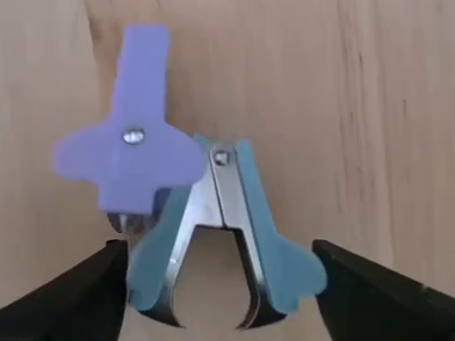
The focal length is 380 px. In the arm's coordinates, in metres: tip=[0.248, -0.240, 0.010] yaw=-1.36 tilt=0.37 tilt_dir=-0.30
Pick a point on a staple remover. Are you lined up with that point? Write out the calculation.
Staple remover: pixel (281, 263)
Spot straight below the gripper: (211, 251)
Offset right in the image ≈ 0.013 m
Offset up in the image ≈ 0.001 m
Image right, in the arm's axes = (cos(yaw), sin(yaw)) = (cos(-1.36), sin(-1.36)) = (0.209, -0.978)
Image up, in the arm's axes = (-sin(yaw), cos(yaw)) = (0.978, 0.209)
Move = offset right · image right + offset up · image up = 0.013 · (0.209, -0.978) + 0.001 · (0.978, 0.209) = (0.004, -0.013) m
Goal = tip + move = (0.248, -0.240) + (0.004, -0.013) = (0.252, -0.253) m
Distance to move = √(0.004² + (-0.013)²) = 0.014 m
Lined up (within 0.02 m)? 0.014 < 0.02, so yes
